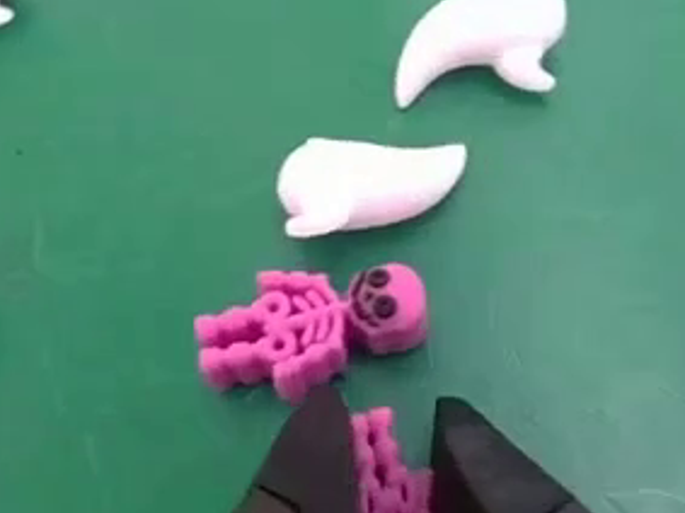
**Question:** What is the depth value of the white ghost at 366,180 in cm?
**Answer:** 11.8cm

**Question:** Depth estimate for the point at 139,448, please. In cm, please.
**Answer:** 11.1cm

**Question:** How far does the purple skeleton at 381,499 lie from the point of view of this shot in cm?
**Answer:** 9.9cm

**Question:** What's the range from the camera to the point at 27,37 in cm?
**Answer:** 15.3cm

